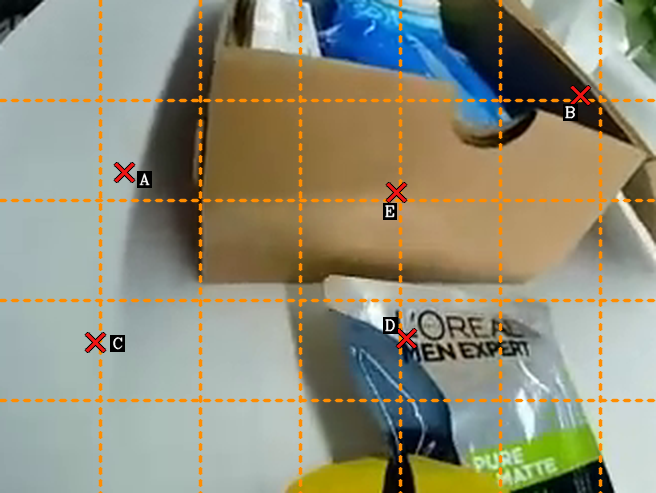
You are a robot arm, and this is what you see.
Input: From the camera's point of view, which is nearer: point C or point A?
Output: Point C is nearer the lens.
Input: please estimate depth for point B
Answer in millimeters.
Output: It's 160 mm away.
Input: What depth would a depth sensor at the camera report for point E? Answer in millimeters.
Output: Around 127 mm.
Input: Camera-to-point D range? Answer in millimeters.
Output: That's 136 mm.
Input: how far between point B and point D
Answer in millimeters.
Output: Somewhere around 134 mm.
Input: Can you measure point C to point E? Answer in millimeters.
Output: Close to 111 mm.
